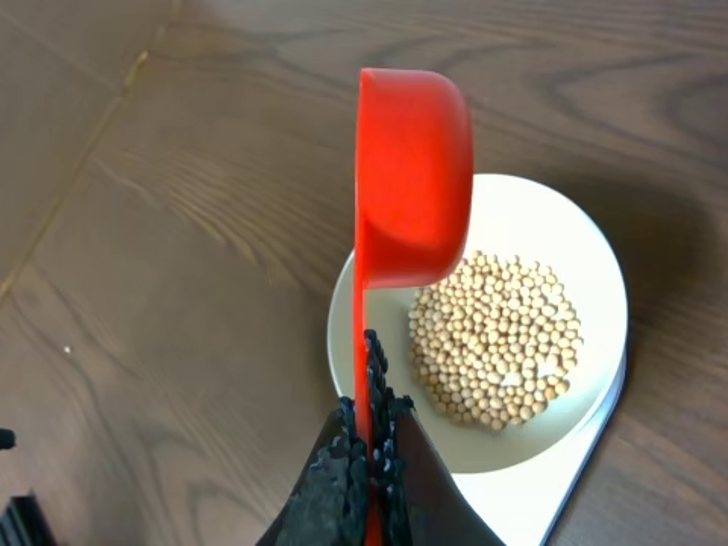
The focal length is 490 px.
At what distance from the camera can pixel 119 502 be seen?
0.503 metres

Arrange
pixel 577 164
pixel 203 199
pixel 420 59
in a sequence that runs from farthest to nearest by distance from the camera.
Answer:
pixel 203 199 → pixel 420 59 → pixel 577 164

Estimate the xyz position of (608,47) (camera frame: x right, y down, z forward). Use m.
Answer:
(0.193, -0.178, 0.386)

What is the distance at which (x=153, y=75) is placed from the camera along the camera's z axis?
0.791 metres

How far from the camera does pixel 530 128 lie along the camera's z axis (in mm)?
399

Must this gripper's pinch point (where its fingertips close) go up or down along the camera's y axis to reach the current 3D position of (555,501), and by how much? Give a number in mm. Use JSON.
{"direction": "down", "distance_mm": 98}

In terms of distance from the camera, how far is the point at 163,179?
0.666m

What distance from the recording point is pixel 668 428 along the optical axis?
0.287m

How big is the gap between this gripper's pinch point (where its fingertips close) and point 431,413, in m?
0.230

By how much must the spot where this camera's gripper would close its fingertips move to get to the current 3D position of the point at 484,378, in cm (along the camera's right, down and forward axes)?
(7.6, 3.1, 21.3)

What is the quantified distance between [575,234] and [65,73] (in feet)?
2.679

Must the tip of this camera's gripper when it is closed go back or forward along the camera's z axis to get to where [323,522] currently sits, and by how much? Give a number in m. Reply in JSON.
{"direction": "back", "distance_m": 0.036}

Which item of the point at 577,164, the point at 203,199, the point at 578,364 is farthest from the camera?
the point at 203,199

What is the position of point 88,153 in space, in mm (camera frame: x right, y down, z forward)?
(-464, -201, 818)

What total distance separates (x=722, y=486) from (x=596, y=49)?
0.319 meters

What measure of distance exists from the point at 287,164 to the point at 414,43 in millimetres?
183

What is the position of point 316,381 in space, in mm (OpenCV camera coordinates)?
(-41, 94, 426)

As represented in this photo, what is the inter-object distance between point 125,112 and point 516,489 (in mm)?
799

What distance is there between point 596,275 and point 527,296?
0.063 metres

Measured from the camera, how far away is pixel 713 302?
295 mm

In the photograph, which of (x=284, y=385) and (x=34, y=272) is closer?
(x=284, y=385)

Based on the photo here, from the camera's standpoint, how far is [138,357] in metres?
0.565

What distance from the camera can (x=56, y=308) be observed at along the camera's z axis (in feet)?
2.313

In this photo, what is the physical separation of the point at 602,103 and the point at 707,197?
0.349ft

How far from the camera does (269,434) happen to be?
433 mm

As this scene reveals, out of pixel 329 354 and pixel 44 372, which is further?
pixel 44 372
